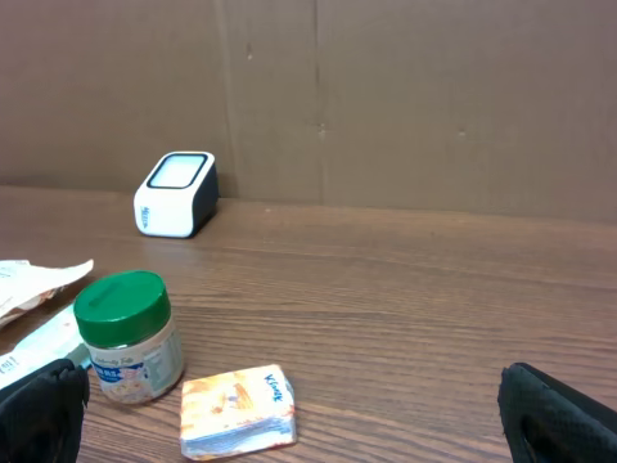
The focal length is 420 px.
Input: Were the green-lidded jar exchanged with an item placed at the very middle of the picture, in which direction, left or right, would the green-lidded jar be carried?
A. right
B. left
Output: A.
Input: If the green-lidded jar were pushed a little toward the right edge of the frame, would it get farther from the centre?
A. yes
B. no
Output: B.
